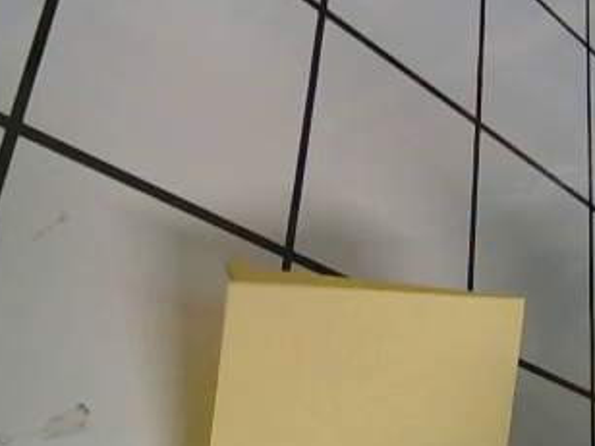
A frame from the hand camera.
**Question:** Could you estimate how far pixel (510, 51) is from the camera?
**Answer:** 39 cm

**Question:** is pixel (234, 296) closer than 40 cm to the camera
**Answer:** yes

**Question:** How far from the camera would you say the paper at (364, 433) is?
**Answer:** 21 cm

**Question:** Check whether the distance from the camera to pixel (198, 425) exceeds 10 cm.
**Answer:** yes

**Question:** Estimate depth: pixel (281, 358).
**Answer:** 20 cm

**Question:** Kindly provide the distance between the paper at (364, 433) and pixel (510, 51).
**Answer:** 24 cm

